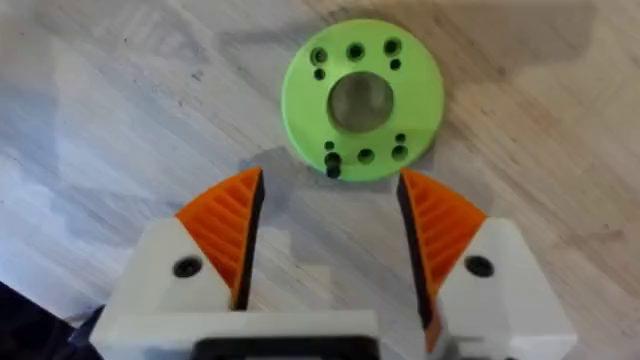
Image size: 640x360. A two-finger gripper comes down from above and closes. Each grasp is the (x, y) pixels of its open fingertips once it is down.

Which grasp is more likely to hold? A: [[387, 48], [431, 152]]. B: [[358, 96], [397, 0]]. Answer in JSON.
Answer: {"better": "B", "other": "finger_hits_object"}

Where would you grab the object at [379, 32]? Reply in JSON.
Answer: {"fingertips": [[351, 196], [360, 97]]}

